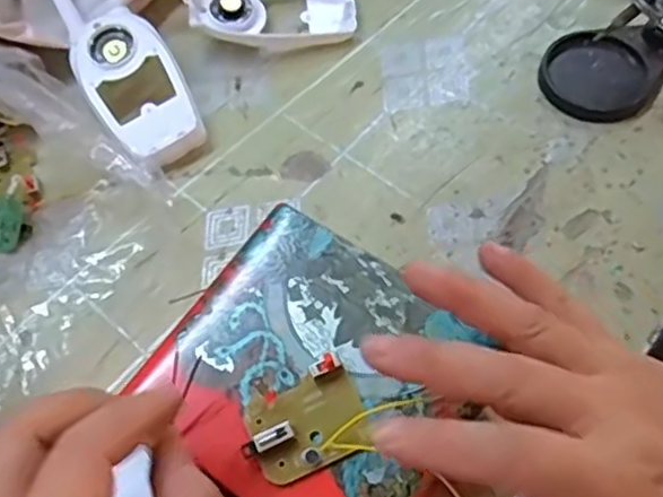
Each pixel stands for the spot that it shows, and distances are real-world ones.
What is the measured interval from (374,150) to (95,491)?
0.29m

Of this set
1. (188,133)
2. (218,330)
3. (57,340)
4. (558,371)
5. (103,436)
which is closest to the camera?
(103,436)

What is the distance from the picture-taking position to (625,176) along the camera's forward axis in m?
0.42

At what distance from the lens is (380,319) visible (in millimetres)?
284

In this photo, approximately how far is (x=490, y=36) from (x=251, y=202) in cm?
19.9

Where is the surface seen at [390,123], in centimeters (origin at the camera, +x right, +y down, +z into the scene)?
(3.7, -7.9, 44.5)

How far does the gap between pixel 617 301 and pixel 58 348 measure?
0.982ft

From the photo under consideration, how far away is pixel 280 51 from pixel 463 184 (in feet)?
0.52

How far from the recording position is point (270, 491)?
25.7 centimetres

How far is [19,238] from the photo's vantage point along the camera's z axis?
415 millimetres

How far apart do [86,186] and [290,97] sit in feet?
0.46

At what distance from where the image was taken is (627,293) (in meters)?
0.39

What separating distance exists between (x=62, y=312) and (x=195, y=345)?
0.14 m

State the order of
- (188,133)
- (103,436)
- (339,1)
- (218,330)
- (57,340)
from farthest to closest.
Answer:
1. (339,1)
2. (188,133)
3. (57,340)
4. (218,330)
5. (103,436)

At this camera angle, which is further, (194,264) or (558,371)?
(194,264)

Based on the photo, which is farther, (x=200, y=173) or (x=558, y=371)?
(x=200, y=173)

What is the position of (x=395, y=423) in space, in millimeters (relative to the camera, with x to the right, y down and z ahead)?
(20, 54, 224)

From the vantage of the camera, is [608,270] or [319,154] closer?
[608,270]

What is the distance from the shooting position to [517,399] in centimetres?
22.6

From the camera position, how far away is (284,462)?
0.26m

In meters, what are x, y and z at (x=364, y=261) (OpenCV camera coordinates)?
(0.013, 0.005, 0.297)

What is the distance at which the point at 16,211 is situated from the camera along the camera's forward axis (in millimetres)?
415

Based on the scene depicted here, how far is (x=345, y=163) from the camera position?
1.421ft
